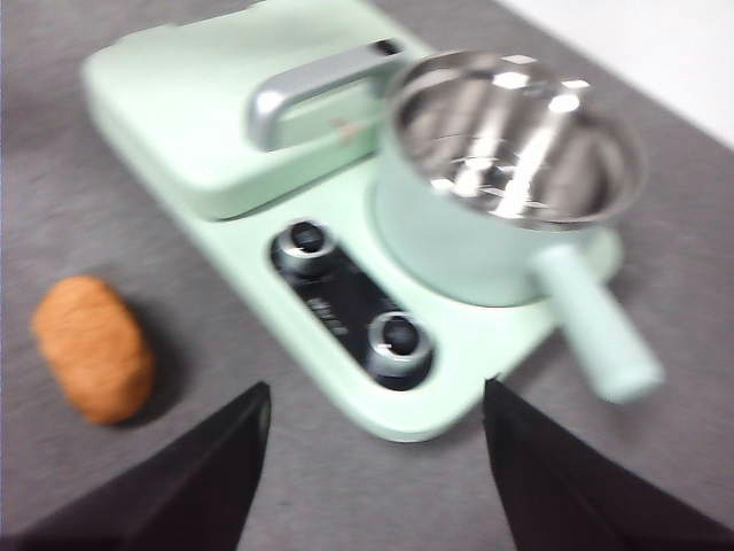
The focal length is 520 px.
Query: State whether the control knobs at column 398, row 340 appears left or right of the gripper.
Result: It's right for the control knobs at column 398, row 340.
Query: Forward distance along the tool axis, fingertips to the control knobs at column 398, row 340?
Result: Approximately 15.5 cm.
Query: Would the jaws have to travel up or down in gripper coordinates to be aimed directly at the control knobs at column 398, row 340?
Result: You'd move down.
